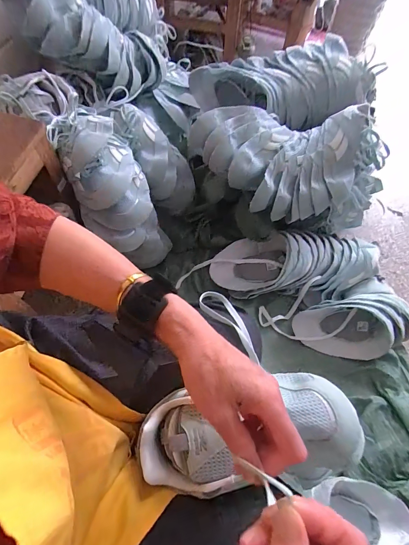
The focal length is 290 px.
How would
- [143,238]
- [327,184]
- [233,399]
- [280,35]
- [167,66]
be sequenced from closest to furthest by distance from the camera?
1. [233,399]
2. [327,184]
3. [143,238]
4. [167,66]
5. [280,35]

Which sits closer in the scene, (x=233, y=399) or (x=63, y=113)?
(x=233, y=399)

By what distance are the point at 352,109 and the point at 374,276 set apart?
43.1 centimetres

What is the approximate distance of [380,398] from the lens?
72.7cm

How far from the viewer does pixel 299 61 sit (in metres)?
0.776

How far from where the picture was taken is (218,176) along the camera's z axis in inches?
32.61

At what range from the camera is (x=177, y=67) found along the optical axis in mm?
978

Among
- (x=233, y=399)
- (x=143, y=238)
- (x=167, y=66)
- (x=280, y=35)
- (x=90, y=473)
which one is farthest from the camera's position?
(x=280, y=35)

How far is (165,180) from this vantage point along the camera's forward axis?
2.429 feet

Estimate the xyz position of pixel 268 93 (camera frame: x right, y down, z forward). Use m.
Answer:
(0.154, -0.429, 0.704)

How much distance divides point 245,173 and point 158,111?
473mm

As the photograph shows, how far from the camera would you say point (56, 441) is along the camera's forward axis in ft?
0.809

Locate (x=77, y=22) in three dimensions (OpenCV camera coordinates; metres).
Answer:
(-0.311, -0.614, 0.723)

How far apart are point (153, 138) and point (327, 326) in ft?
2.162

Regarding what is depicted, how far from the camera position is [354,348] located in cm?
77.2

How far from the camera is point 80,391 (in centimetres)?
33.1

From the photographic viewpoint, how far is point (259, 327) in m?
0.824

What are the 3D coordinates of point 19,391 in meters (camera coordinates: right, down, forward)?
(-0.150, 0.097, 0.238)

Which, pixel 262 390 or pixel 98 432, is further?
pixel 98 432

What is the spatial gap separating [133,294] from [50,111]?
0.629 meters

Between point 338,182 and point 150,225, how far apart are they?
0.435 metres

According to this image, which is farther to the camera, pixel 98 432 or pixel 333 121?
pixel 333 121

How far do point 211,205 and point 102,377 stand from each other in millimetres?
633
